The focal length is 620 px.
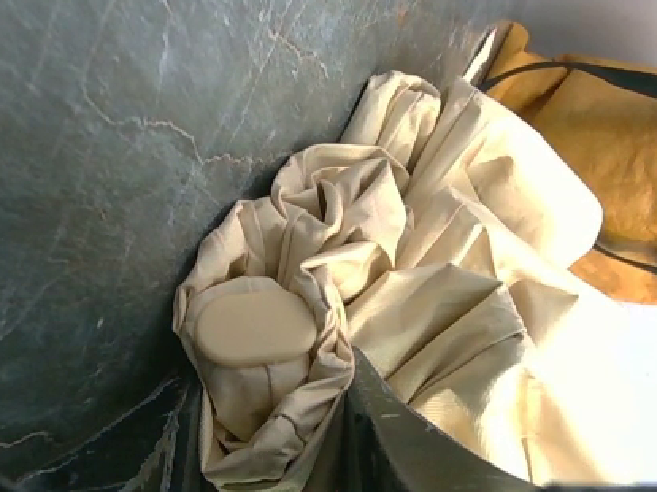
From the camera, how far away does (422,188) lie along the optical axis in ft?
0.60

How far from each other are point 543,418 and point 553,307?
37 millimetres

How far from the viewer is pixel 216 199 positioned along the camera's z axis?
11.6 cm

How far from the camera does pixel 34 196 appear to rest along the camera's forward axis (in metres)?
0.07

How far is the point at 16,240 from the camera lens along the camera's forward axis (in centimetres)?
6.6

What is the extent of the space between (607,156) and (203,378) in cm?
57.1

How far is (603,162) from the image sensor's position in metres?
0.60

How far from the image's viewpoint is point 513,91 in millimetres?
655

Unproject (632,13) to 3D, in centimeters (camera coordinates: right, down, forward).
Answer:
(33.4, -25.6, 72.4)

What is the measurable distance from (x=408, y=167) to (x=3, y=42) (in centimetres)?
14.9

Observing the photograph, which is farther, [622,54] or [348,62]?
[622,54]

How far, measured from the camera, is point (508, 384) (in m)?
0.14

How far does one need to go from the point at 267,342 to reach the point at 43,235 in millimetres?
50

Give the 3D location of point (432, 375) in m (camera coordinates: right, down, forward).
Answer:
(0.023, 0.029, 0.141)

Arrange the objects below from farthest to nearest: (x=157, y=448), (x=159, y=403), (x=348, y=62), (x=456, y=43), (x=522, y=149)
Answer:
(x=456, y=43) → (x=522, y=149) → (x=348, y=62) → (x=159, y=403) → (x=157, y=448)

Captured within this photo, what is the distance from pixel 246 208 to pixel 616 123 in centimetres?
56.9

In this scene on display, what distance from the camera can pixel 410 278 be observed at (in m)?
0.14

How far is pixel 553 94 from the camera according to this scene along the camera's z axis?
2.166ft

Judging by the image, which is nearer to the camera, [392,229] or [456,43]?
[392,229]

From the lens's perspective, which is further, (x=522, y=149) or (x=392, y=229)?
(x=522, y=149)

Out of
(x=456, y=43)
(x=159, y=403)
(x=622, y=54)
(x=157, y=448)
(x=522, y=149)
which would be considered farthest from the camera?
(x=622, y=54)

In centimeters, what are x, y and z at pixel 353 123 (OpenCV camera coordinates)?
(0.7, -3.5, 18.3)

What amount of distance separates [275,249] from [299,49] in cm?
3.9
